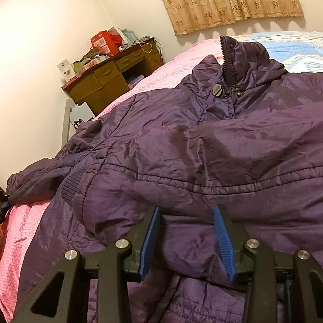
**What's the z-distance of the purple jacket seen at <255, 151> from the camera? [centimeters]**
approx. 10.9 centimeters

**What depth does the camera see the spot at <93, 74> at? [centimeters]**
approx. 134.9 centimeters

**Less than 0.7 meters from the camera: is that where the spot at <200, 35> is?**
nope

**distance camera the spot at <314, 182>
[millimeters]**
approx. 79 millimeters

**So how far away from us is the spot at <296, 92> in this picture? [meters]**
approx. 0.153 meters

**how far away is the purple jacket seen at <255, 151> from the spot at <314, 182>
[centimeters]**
approx. 4.8 centimeters

